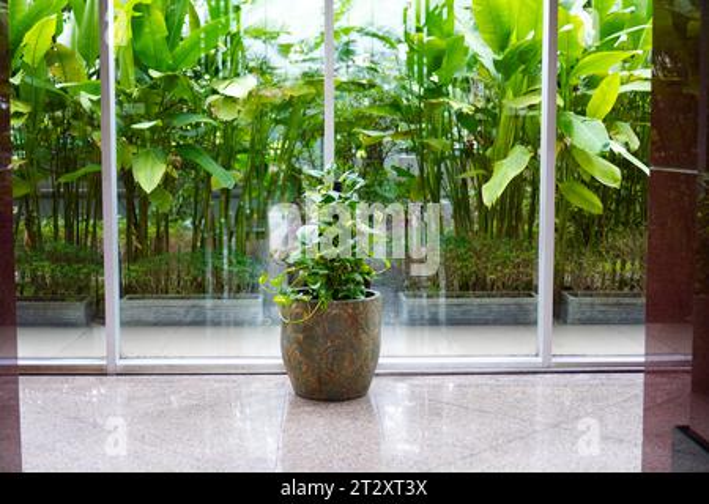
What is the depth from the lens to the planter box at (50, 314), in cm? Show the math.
Opposite edges: (16, 312), (93, 312)
Physical span across the line of sight ≈ 38.6 cm
Span in pixels = 93 − 16 = 77 px
Focal length ≈ 830 px
Distance = focal length × physical span ÷ span in pixels = 830 × 38.6 ÷ 77 = 416.1 cm
